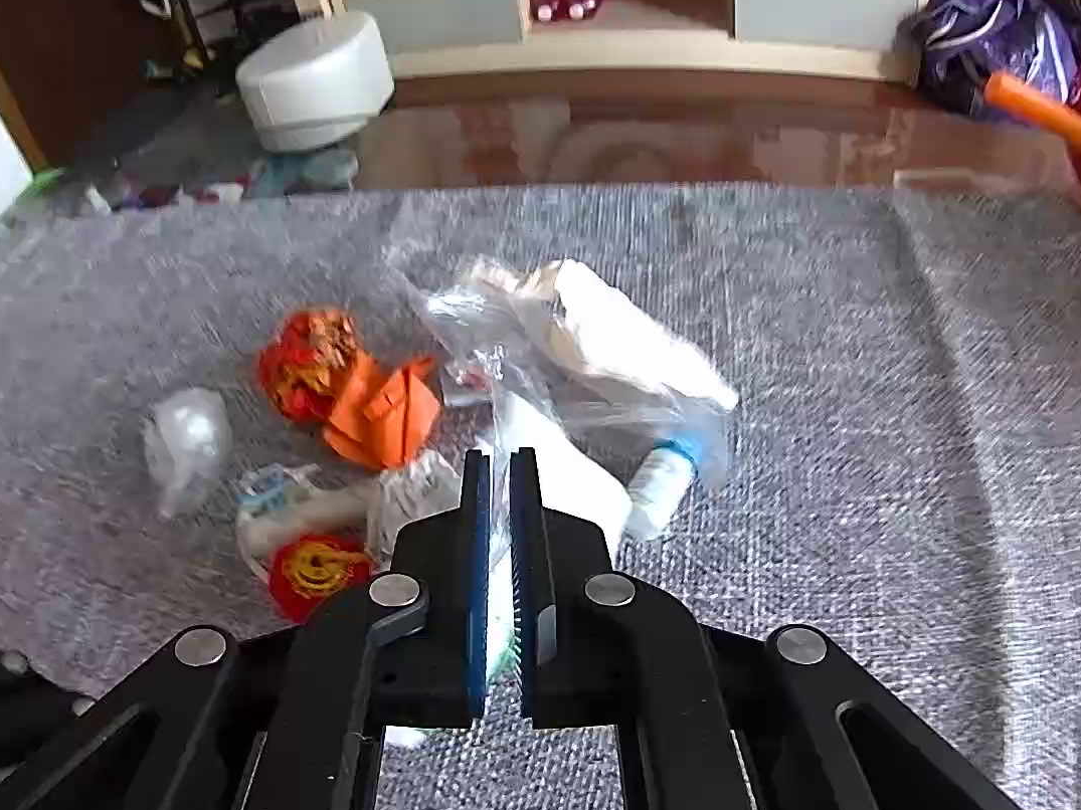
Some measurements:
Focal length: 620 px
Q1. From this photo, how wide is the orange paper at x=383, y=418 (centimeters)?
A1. 4.0

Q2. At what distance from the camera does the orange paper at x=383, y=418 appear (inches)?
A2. 9.5

